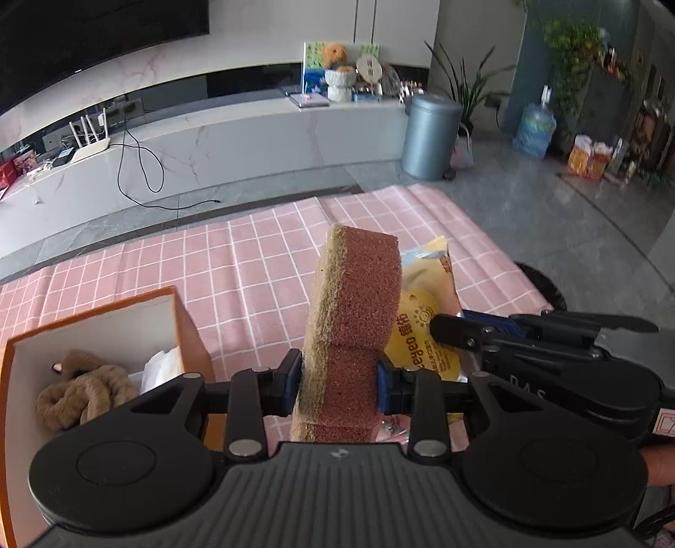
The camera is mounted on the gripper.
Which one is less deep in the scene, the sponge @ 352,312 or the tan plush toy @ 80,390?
That would be the sponge.
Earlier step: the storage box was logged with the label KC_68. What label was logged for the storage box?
KC_68
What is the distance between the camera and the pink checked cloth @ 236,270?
It's roughly 42.1 centimetres from the lens.
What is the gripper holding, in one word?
Sponge
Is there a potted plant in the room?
Yes, there is.
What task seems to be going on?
Tidying tabletop items, perhaps into a box.
